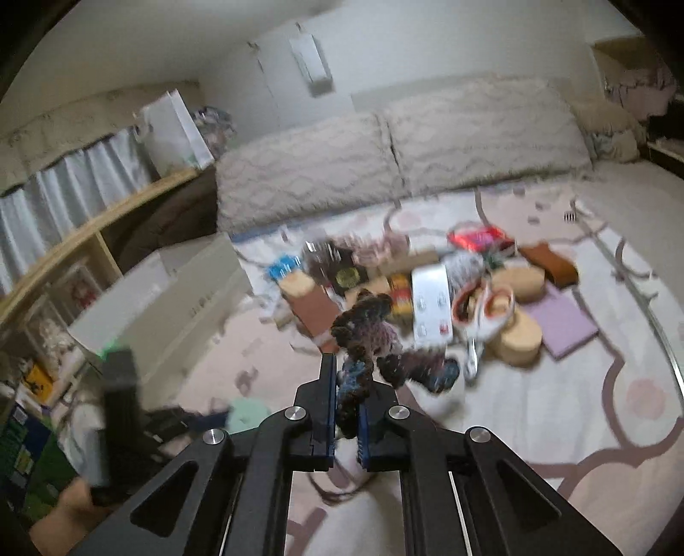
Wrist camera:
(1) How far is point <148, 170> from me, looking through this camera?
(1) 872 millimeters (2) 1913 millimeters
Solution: (1)
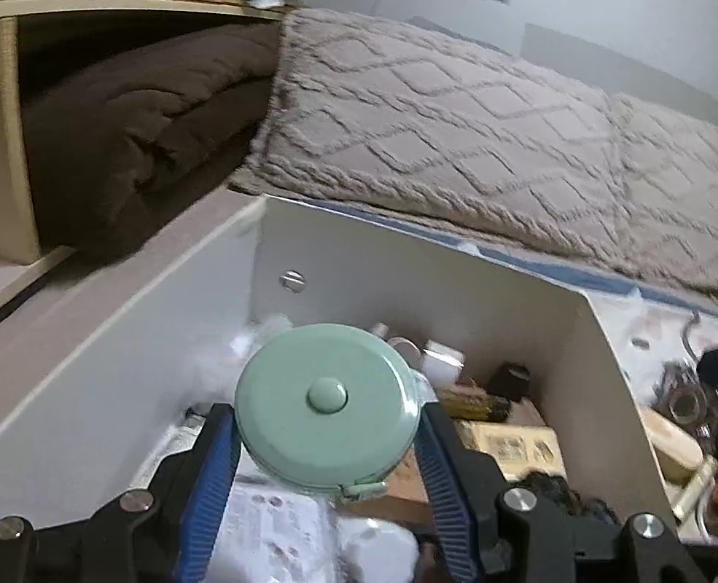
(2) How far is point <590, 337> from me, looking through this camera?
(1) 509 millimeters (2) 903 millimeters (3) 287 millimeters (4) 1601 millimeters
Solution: (3)
